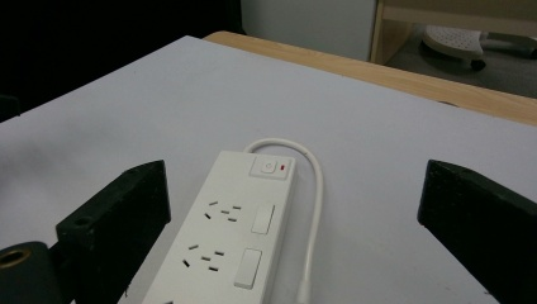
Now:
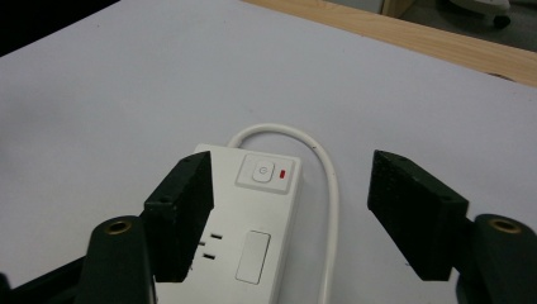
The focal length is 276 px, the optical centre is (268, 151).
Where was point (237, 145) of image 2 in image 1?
[249, 151]
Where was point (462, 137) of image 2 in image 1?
[415, 144]
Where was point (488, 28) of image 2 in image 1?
[466, 70]
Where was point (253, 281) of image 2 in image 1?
[263, 232]
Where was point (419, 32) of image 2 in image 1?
[388, 72]
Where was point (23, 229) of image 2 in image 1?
hidden
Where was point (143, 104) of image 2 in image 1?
[175, 128]
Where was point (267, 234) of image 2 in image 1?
[272, 205]
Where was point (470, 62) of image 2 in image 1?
[426, 94]
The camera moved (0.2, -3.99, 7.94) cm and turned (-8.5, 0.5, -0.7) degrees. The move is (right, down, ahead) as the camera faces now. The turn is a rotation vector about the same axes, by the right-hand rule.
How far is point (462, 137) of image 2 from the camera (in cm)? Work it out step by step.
Match in image 1: (415, 144)
Lens distortion: small
With the camera's turn undone = (415, 144) rotated by (8.5, -0.5, 0.7) degrees = (414, 105)
Disparity in x = 414 - 462 = -48 px
Pixels from centre = 414 - 268 = 146 px
Depth = (focal length · move right - pixels from centre · move ahead) / disparity = (276 · 0.2 - 146 · 7.94) / (-48) = (55.2 - 1159.24) / (-48) = -1104.04 / (-48) = 23.0 cm
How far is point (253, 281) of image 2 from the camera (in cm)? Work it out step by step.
Match in image 1: (263, 232)
Lens distortion: small
With the camera's turn undone = (263, 232) rotated by (8.5, -0.5, 0.7) degrees = (260, 189)
Disparity in y = 189 - 281 = -92 px
Pixels from centre = 189 - 151 = 38 px
Depth = (focal length · move down - pixels from centre · move ahead) / disparity = (276 · (-3.99) - 38 · 7.94) / (-92) = (-1101.24 - 301.72) / (-92) = -1402.96 / (-92) = 15.2 cm
